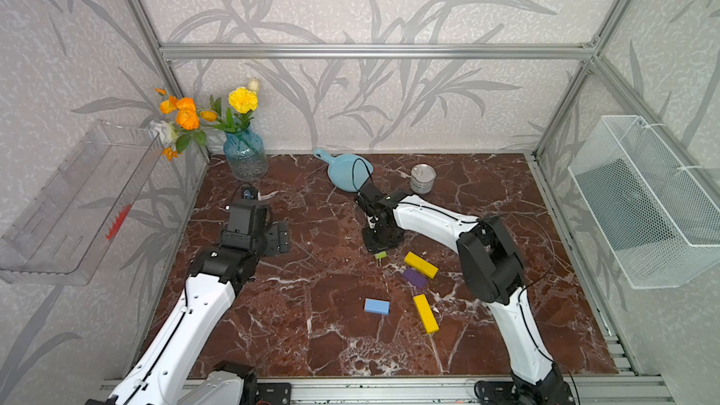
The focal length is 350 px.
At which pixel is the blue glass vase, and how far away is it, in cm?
(246, 154), 107.4 cm
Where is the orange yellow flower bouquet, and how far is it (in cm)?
(191, 124), 80.9 cm
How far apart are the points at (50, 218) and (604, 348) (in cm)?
121.1
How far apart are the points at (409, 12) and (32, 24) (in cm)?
78.1
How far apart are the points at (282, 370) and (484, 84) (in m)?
0.959
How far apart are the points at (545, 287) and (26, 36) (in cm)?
123.5
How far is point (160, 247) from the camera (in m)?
1.010
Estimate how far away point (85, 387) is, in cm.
73.7
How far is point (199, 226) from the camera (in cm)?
104.7
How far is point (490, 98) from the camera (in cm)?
111.3
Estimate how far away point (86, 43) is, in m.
0.734
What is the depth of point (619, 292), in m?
0.912
